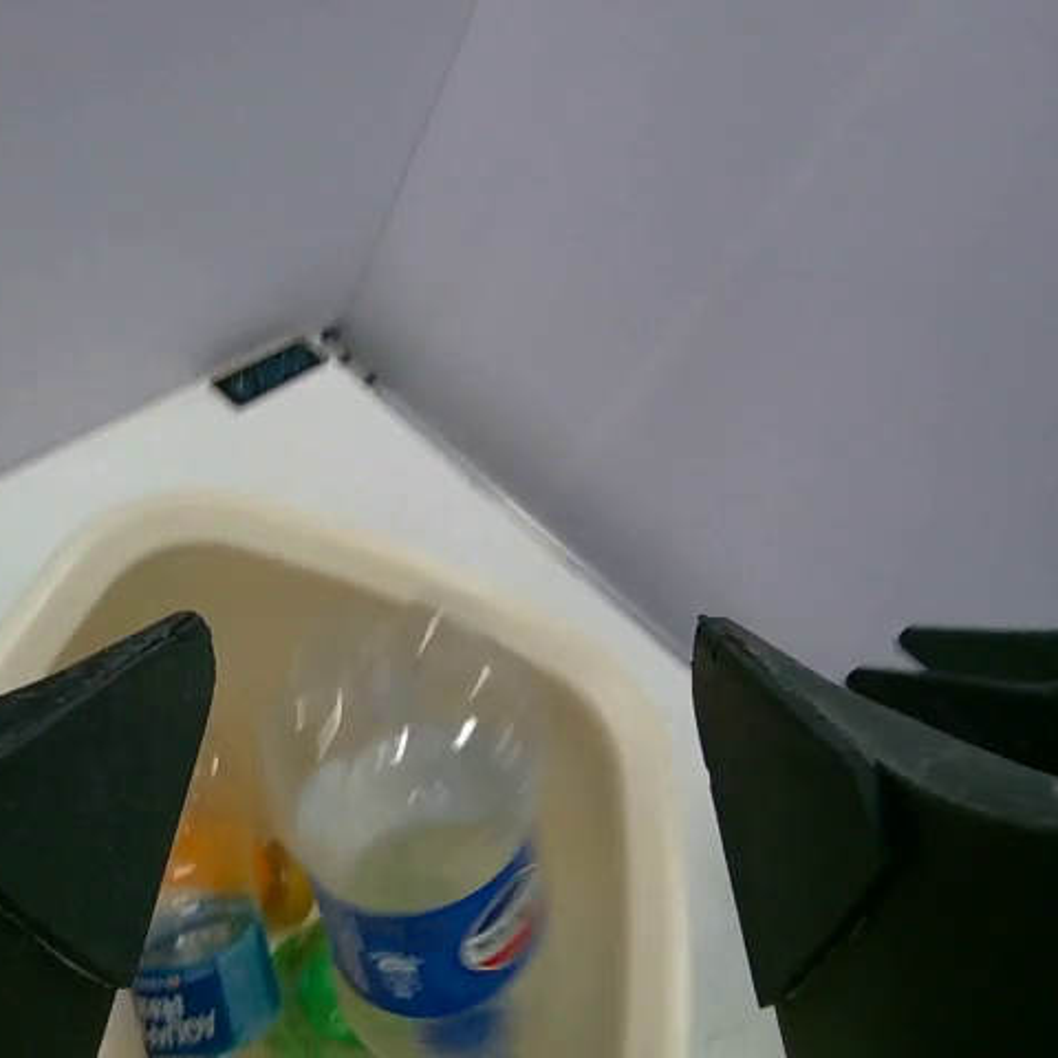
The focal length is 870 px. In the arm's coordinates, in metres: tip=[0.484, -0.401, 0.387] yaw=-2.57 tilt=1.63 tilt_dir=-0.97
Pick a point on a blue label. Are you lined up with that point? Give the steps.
Blue label: pixel (210, 1003)
Where the gripper would land if it went straight down: (195, 986)
Offset right in the picture ≈ 0.007 m
Offset up in the picture ≈ -0.004 m
Picture right, in the arm's axes = (cos(yaw), sin(yaw)) = (cos(-2.57), sin(-2.57)) = (-0.841, -0.541)
Picture up, in the arm's axes = (-sin(yaw), cos(yaw)) = (0.541, -0.841)
Move = offset right × picture right + offset up × picture up = 0.007 × (-0.841, -0.541) + (-0.004) × (0.541, -0.841) = (-0.008, 0.000) m
Goal = tip + move = (0.484, -0.401) + (-0.008, 0.000) = (0.476, -0.401) m
Length of the move = √((-0.008)² + 0.000²) = 0.008 m
Lined up (within 0.02 m)? 0.008 < 0.02, so yes
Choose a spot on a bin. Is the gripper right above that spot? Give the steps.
Bin: pixel (272, 578)
Where the gripper would land if it went straight down: (195, 986)
Offset right in the picture ≈ -0.018 m (measured parallel to the ground, though from here the point appears right of the landing spot)
Offset up in the picture ≈ 0.089 m
Picture right, in the arm's axes = (cos(yaw), sin(yaw)) = (cos(-2.57), sin(-2.57)) = (-0.841, -0.541)
Picture up, in the arm's axes = (-sin(yaw), cos(yaw)) = (0.541, -0.841)
Move = offset right × picture right + offset up × picture up = -0.018 × (-0.841, -0.541) + 0.089 × (0.541, -0.841) = (0.063, -0.065) m
Goal = tip + move = (0.484, -0.401) + (0.063, -0.065) = (0.547, -0.466) m
Length of the move = √(0.063² + (-0.065)²) = 0.091 m
Lined up (within 0.02 m)? 0.091 ≥ 0.02, so no
